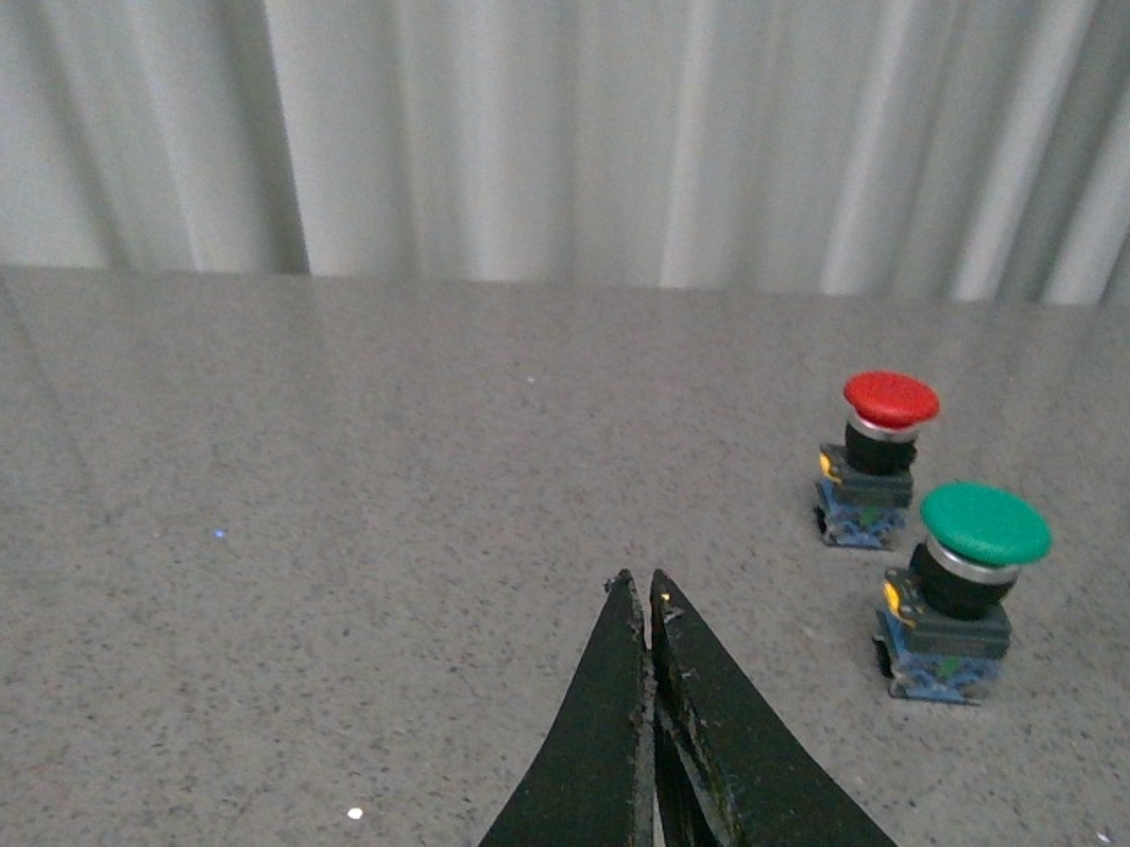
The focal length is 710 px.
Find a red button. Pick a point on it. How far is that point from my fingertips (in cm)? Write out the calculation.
Where the fingertips would meet: pixel (626, 582), depth ≈ 10.2 cm
Red button: pixel (892, 401), depth ≈ 29.1 cm
Ahead = object depth - fingertip depth = 29.1 - 10.2 = 18.9 cm
Right of the fingertips ≈ 12.7 cm
Down from the fingertips ≈ -3.5 cm
Straight-line distance = √(ahead² + right² + down²) = √(18.9² + 12.7² + (-3.5)²) = 23.0 cm
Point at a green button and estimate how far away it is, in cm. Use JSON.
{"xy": [982, 521], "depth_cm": 22.2}
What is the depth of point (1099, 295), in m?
0.60
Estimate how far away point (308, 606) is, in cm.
28.4
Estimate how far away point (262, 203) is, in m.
0.62
